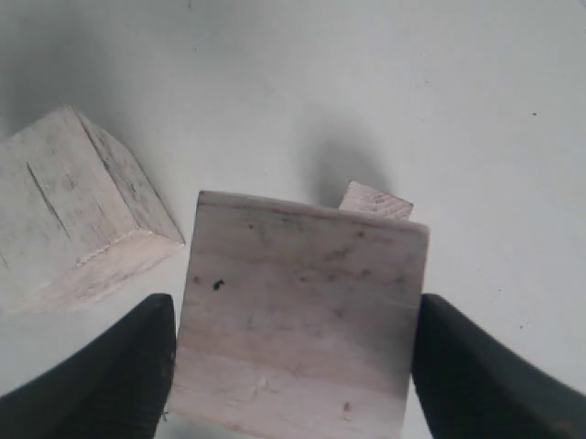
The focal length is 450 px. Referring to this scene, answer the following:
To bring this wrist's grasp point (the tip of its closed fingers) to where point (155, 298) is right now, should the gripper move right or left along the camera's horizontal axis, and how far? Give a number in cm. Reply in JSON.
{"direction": "left", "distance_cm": 3.3}

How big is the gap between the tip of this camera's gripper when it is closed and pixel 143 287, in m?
0.204

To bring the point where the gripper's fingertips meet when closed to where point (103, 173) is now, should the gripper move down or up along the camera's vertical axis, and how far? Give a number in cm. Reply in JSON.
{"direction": "up", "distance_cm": 4.6}

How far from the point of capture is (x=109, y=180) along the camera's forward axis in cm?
22.6

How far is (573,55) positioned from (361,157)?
0.518ft

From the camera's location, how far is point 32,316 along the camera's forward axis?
300mm

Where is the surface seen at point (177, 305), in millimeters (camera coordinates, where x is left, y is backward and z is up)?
(74, -294, -67)

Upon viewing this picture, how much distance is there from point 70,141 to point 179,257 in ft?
0.337

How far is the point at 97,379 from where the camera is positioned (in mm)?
77

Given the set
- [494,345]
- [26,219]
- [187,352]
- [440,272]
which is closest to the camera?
[494,345]

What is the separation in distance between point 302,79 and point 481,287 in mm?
183

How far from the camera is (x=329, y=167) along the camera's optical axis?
12.07 inches

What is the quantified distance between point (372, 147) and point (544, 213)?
0.382 feet

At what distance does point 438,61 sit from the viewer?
31.3cm

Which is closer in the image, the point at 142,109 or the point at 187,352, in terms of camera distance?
the point at 187,352

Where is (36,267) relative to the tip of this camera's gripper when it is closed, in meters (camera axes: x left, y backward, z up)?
(0.123, -0.101, 0.000)

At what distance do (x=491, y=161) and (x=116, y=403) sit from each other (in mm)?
277

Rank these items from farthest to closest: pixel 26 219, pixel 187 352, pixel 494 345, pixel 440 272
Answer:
pixel 440 272, pixel 26 219, pixel 187 352, pixel 494 345

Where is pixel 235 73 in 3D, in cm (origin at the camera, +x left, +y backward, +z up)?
(4.0, -32.3, 9.1)

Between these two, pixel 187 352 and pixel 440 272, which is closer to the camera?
pixel 187 352

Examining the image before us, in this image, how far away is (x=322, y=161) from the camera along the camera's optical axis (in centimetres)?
30.8

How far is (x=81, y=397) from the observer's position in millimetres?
71

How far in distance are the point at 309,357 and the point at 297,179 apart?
0.206 meters

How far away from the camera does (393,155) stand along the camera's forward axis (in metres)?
0.305

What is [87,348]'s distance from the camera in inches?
3.48

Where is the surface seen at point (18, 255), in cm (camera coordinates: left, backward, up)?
(13.4, -22.3, -2.7)
